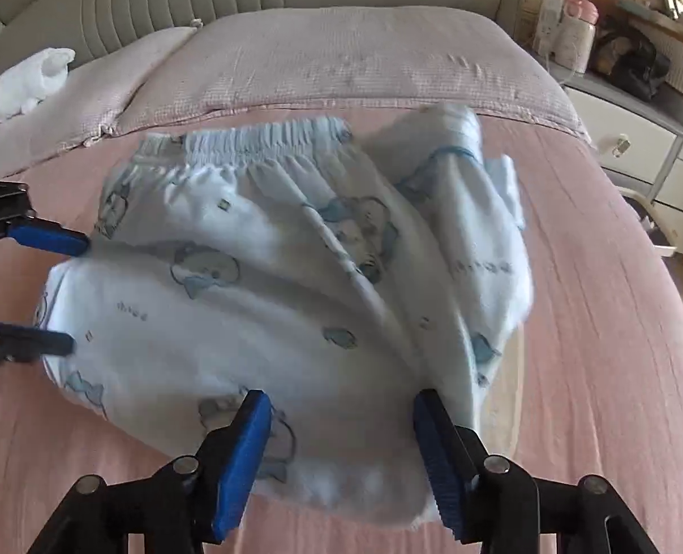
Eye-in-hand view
How far does the camera sit from the surface at (599, 210) in cm? 27.4
The surface at (223, 226) or the surface at (287, 469): which one is nearer the camera? surface at (287, 469)
Compute the depth of the surface at (590, 367) in camera coordinates. Use cm. 18.2
